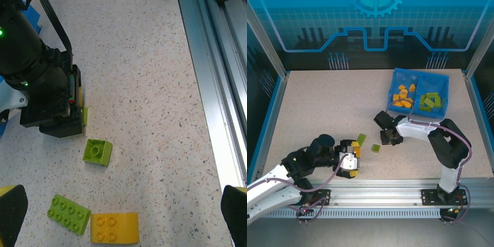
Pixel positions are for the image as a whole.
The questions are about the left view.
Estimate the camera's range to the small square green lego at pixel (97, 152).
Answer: Around 0.277 metres.
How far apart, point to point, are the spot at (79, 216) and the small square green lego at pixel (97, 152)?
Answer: Around 0.087 metres.
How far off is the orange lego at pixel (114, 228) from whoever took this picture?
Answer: Around 0.233 metres.
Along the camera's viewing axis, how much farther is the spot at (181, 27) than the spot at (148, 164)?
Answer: Around 0.055 metres.
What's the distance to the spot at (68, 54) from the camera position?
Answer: Around 0.272 metres.
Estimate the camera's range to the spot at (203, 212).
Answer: Around 0.219 metres.
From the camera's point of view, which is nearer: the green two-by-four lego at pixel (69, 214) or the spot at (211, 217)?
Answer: The spot at (211, 217).
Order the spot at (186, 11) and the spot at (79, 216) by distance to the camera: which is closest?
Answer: The spot at (79, 216).
